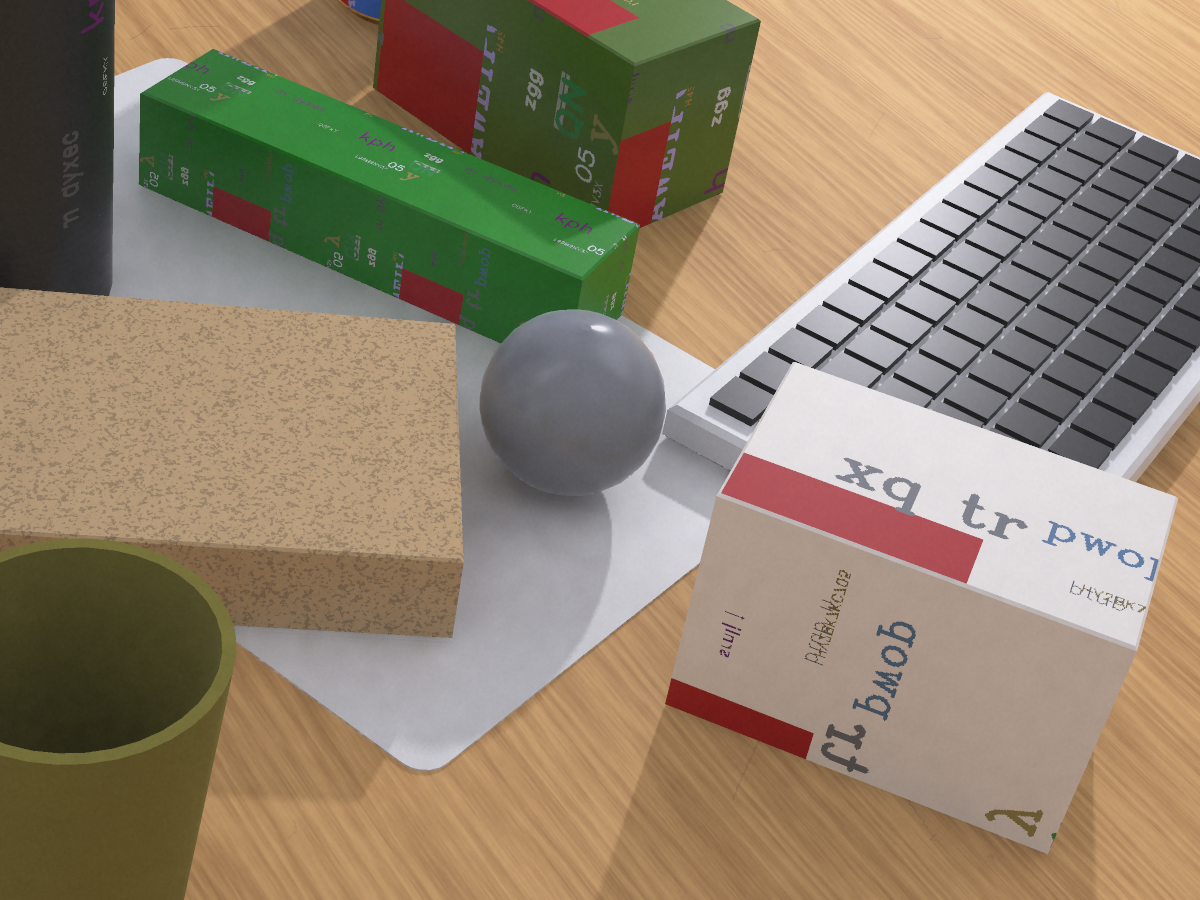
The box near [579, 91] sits 73.5 centimetres from the camera.
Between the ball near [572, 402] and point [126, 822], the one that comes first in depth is point [126, 822].
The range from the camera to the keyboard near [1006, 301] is 73.7 centimetres.
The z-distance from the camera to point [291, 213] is 71.3 centimetres.
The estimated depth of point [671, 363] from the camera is 70.6 centimetres.
